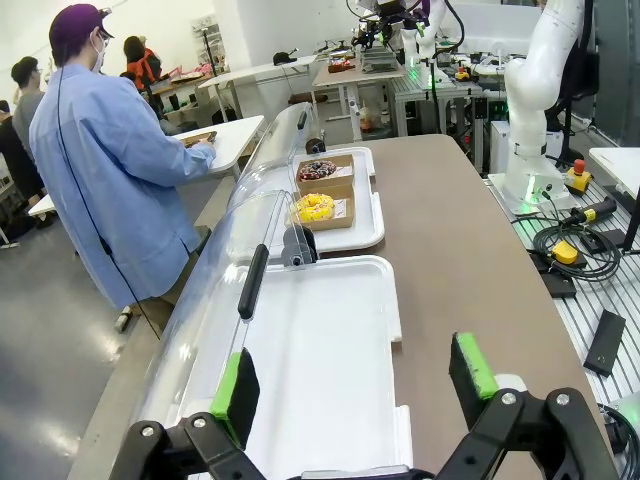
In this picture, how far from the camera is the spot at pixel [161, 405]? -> Roughly 25.8 centimetres
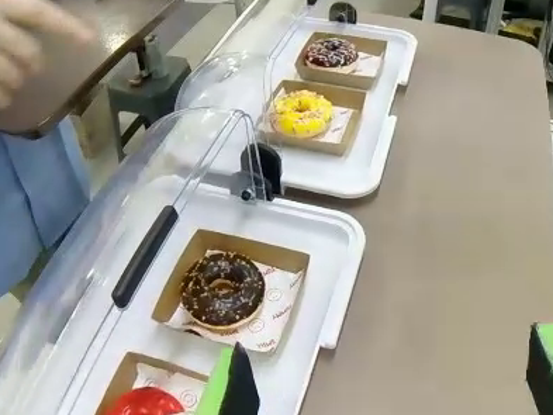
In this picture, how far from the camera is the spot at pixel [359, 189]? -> Roughly 64.5 centimetres
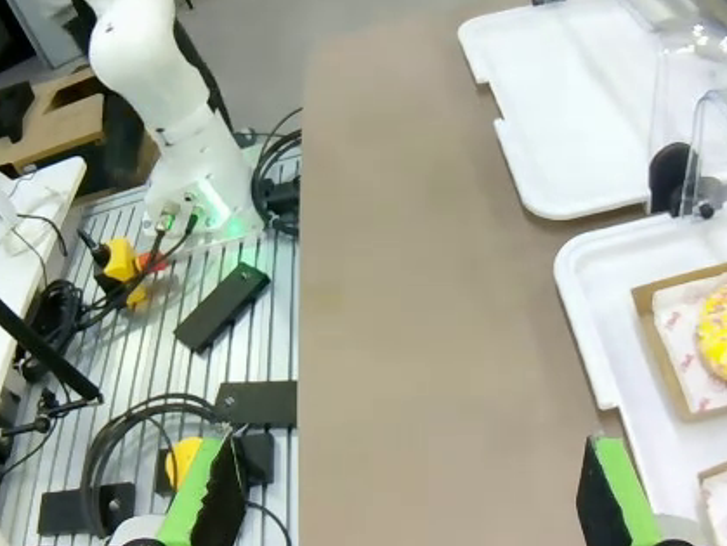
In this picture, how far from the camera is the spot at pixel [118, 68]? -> Roughly 75.7 centimetres
